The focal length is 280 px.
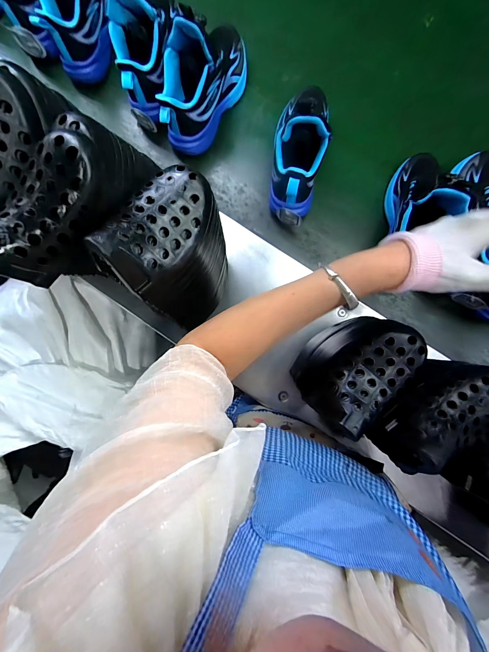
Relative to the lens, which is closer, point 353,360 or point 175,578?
point 175,578

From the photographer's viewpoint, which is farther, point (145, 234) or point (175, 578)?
point (145, 234)

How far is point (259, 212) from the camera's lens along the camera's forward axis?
0.53m

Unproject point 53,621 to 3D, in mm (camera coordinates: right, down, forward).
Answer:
(-71, 110, 103)

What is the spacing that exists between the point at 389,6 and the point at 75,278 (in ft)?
2.58

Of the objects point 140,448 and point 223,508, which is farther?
point 140,448

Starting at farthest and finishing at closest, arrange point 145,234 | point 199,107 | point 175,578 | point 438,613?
point 199,107 > point 145,234 > point 438,613 > point 175,578

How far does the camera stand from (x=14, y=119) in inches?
11.42

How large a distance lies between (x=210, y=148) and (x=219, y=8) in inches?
11.78

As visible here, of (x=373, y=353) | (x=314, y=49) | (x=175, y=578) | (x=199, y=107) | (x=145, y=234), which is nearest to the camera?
(x=175, y=578)

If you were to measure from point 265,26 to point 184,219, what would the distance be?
0.56m

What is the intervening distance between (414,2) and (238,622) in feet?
3.02

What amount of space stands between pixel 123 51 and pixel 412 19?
0.54 m

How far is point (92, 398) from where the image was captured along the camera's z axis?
52.4 cm

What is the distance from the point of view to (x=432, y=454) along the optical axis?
250mm

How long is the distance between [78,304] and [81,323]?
35mm

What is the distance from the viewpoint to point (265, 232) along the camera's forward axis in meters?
0.52

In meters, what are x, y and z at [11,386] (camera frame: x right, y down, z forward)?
(-0.439, 0.116, 0.540)

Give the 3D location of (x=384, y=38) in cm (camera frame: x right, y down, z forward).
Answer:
(25.6, -52.4, 51.7)

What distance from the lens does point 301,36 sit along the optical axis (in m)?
0.55

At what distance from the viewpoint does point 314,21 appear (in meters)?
0.55

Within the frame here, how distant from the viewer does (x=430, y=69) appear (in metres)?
0.51

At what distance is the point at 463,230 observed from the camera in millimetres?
252
